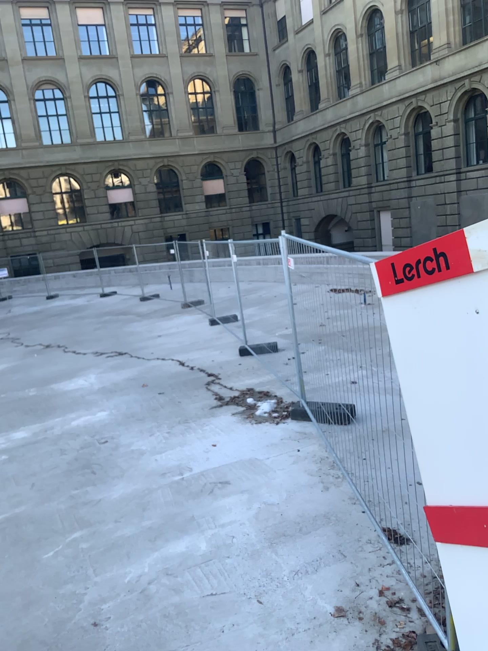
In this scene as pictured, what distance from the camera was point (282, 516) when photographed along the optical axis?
406 cm

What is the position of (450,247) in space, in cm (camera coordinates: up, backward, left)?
(25, -187, -71)

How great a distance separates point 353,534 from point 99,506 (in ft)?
6.82

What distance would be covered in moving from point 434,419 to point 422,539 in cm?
201

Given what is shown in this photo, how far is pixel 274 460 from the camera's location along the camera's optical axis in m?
4.89

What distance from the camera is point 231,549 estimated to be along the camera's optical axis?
12.3 ft

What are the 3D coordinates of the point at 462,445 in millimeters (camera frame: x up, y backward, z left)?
(-461, -1979, -800)

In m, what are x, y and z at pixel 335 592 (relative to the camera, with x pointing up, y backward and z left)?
(-1.65, -3.27, -0.56)

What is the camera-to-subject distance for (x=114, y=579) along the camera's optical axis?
3574mm

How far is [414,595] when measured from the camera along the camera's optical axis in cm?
315

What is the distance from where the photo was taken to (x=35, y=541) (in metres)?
4.11

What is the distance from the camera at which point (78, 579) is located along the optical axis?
11.9 feet

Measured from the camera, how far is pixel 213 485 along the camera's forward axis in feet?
15.0

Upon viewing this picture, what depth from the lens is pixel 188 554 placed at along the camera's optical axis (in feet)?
12.3

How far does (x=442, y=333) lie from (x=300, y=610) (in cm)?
207
